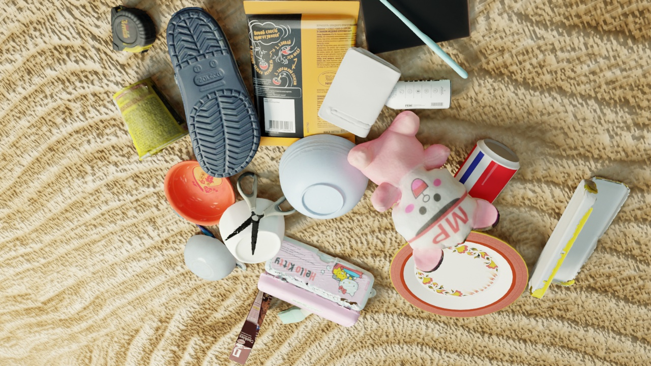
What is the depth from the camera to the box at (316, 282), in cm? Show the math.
Edge pixels: (267, 260), (366, 303)
Physical size parallel to the image plane ≈ 20.4 cm
Size in pixels = √((366 − 267)² + (303 − 260)²) = 108 px
Focal length ≈ 470 px
Depth = focal length × physical size ÷ size in pixels = 470 × 20.4 ÷ 108 = 88.8 cm
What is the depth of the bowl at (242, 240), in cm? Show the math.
Edge pixels: (219, 230), (285, 230)
Physical size parallel to the image plane ≈ 11.5 cm
Size in pixels = 285 − 219 = 66 px
Depth = focal length × physical size ÷ size in pixels = 470 × 11.5 ÷ 66 = 81.9 cm
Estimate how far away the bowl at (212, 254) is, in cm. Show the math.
Edge pixels: (184, 259), (235, 259)
Physical size parallel to the image plane ≈ 9.9 cm
Size in pixels = 235 − 184 = 51 px
Depth = focal length × physical size ÷ size in pixels = 470 × 9.9 ÷ 51 = 91.2 cm
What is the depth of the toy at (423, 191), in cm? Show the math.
Edge pixels: (380, 135), (462, 243)
Physical size parallel to the image plane ≈ 19.7 cm
Size in pixels = √((462 − 380)² + (243 − 135)²) = 136 px
Depth = focal length × physical size ÷ size in pixels = 470 × 19.7 ÷ 136 = 68.1 cm
